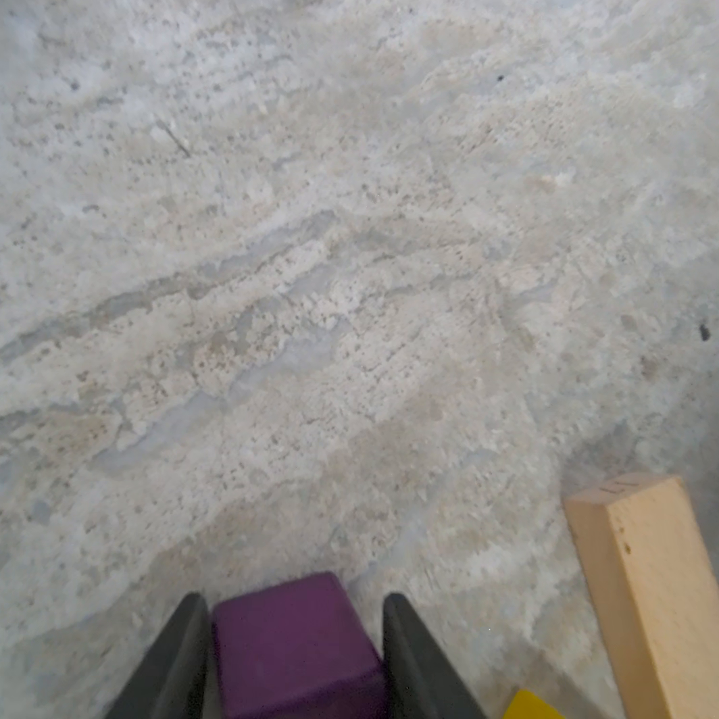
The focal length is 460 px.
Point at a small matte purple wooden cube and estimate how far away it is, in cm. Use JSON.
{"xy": [289, 657], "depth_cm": 8.0}
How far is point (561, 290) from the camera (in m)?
0.132
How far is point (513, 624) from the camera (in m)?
0.112
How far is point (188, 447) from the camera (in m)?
0.103
